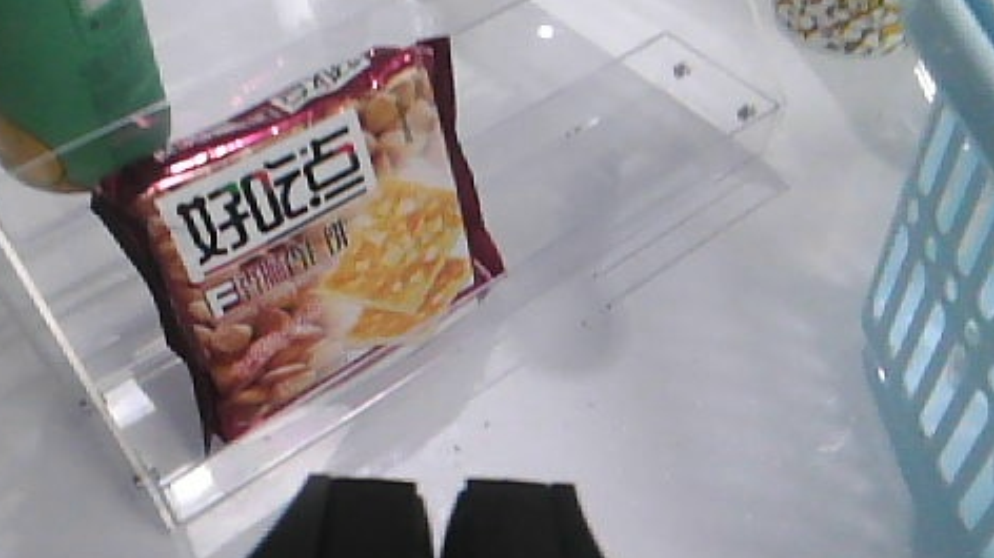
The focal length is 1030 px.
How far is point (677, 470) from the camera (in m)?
0.416
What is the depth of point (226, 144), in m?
0.354
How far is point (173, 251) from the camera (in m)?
0.350
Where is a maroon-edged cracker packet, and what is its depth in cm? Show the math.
Location: (302, 238)
Edges: (159, 312), (465, 161)
Span in pixels = √((465 - 159)² + (312 - 161)²) = 341 px
Real span ≈ 13.5 cm
Distance = focal length · real span / span in pixels = 1030 · 13.5 / 341 = 40.8 cm
